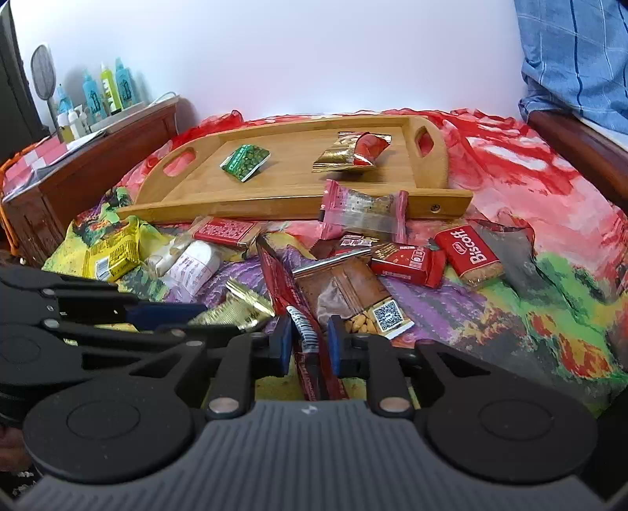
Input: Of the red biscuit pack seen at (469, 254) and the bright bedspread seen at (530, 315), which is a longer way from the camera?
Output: red biscuit pack
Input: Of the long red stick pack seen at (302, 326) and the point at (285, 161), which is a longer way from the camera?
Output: point at (285, 161)
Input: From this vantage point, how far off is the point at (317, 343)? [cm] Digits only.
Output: 12.5
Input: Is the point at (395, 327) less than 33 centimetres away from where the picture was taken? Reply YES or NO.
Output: YES
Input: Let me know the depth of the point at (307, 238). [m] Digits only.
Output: 0.235
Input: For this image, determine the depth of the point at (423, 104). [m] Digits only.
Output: 0.615
